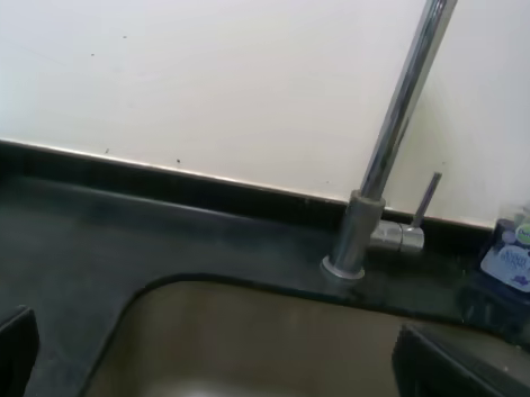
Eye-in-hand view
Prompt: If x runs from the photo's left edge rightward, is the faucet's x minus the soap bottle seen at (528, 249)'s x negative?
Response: yes

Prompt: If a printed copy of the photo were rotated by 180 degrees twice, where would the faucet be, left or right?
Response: right

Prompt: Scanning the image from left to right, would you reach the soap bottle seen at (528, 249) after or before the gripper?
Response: after

